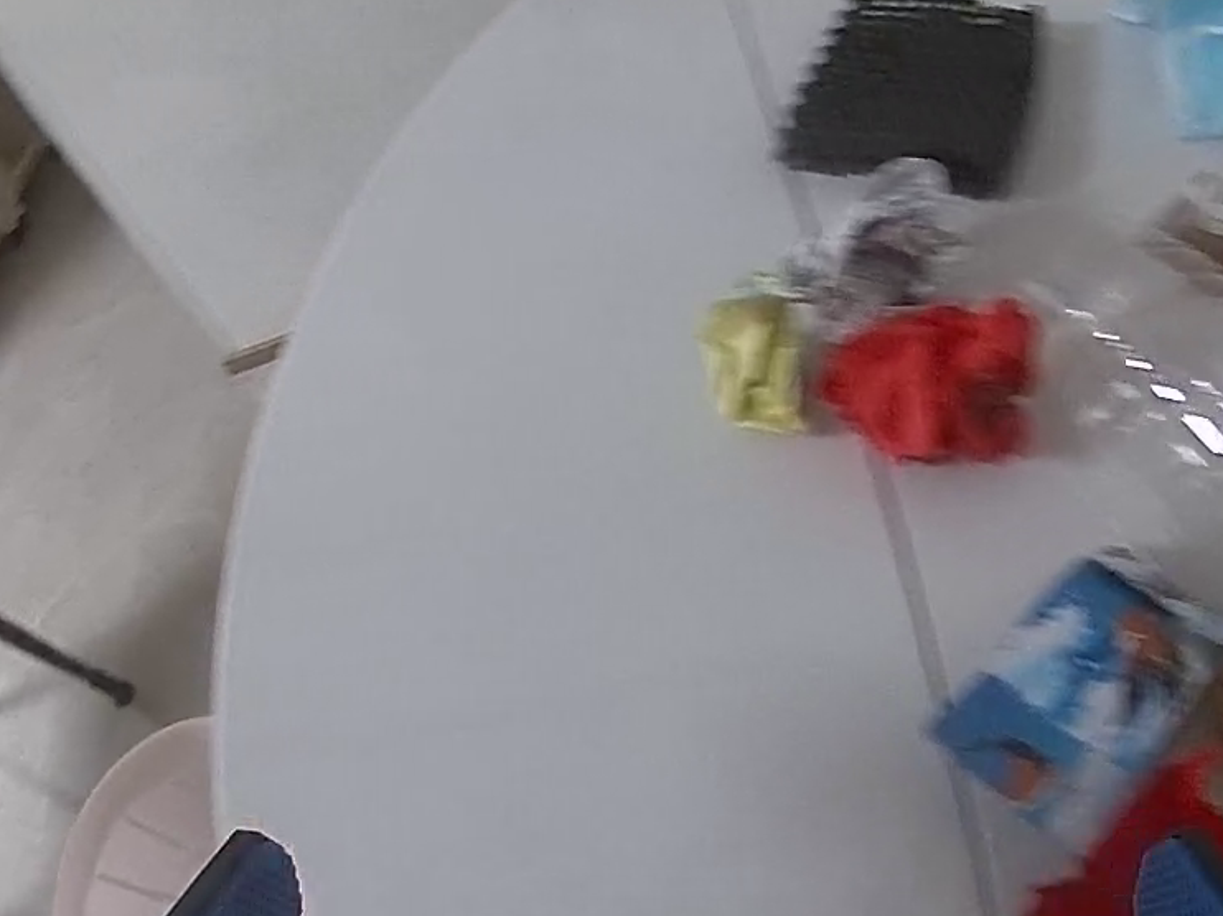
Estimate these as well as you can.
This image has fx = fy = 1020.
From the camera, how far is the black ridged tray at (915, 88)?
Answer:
15.7 inches
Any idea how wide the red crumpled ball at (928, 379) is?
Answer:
2.7 inches
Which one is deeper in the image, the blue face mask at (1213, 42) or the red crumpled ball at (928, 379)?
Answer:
The blue face mask
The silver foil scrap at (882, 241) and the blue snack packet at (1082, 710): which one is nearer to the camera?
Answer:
The blue snack packet
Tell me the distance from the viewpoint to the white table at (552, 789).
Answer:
11.9 inches
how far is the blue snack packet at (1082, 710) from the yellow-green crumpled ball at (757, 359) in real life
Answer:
6.3 inches
